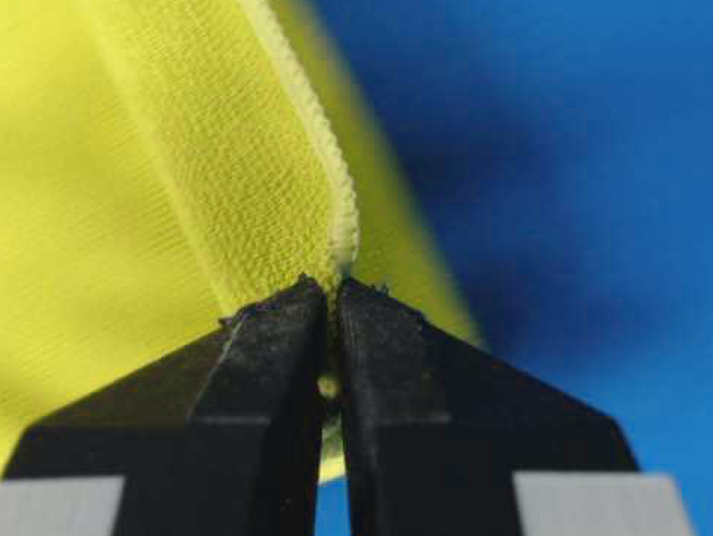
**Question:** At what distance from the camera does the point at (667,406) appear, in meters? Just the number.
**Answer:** 0.208

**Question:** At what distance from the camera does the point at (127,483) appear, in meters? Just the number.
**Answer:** 0.078

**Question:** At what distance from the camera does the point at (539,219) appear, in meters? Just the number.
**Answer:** 0.210

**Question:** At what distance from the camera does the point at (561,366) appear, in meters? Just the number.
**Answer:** 0.210

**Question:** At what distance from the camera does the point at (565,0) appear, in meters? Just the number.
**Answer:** 0.204

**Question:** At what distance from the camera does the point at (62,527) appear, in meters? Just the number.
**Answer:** 0.075

